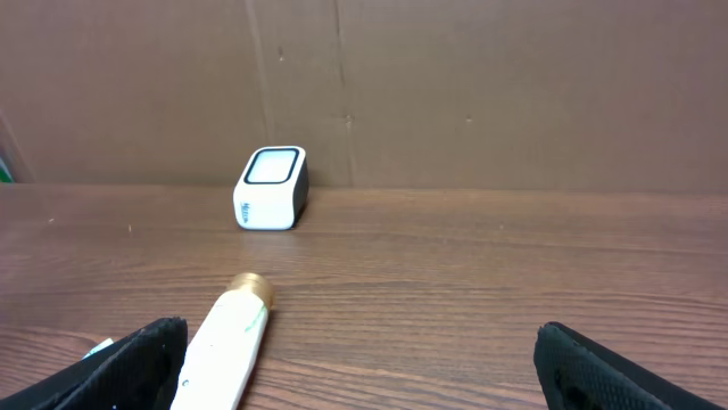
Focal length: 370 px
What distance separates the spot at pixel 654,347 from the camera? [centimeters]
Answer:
30.8 cm, roughly.
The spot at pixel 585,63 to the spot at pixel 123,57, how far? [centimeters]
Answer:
My estimate is 76.5 cm.
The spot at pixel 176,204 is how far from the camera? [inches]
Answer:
About 25.8 in from the camera.
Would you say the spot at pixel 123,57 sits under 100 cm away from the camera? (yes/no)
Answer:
Yes.
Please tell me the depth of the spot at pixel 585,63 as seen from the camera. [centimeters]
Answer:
It's about 51.0 cm away.
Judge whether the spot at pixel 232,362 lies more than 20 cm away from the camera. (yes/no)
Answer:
Yes.
